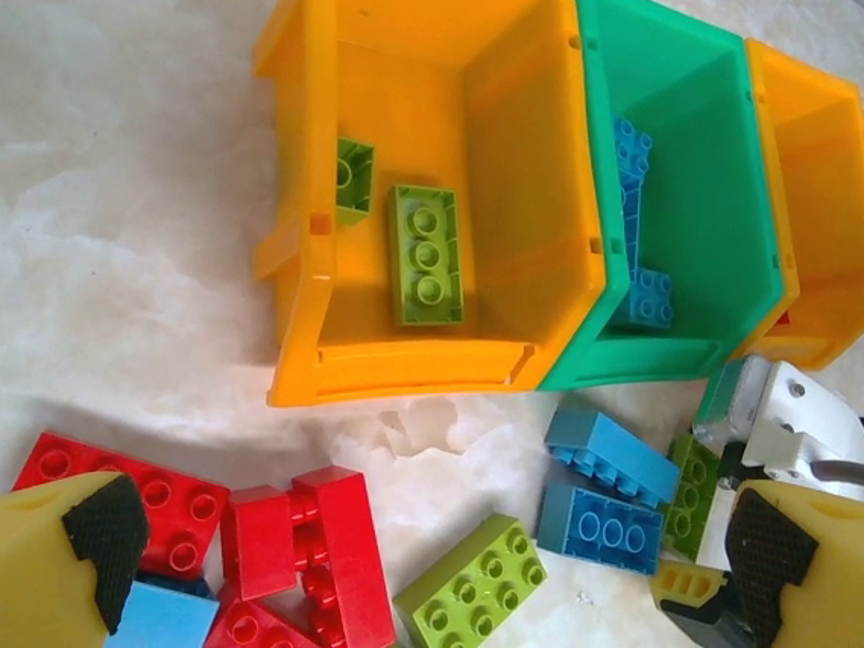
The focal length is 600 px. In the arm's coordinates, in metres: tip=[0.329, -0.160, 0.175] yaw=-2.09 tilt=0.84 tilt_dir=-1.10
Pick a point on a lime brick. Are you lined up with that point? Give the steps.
Lime brick: pixel (477, 588)
Spot straight below the gripper: (212, 454)
Error right in the picture ≈ 0.107 m
Error up in the picture ≈ -0.055 m
Picture right, in the arm's axes = (cos(yaw), sin(yaw)) = (cos(-2.09), sin(-2.09)) = (-0.496, -0.868)
Picture up, in the arm's axes = (-sin(yaw), cos(yaw)) = (0.868, -0.496)
Move = error right × picture right + error up × picture up = 0.107 × (-0.496, -0.868) + (-0.055) × (0.868, -0.496) = (-0.101, -0.066) m
Goal = tip + move = (0.329, -0.160) + (-0.101, -0.066) = (0.228, -0.226) m
Length of the move = √((-0.101)² + (-0.066)²) = 0.121 m
Lined up (within 0.02 m)? 0.121 ≥ 0.02, so no
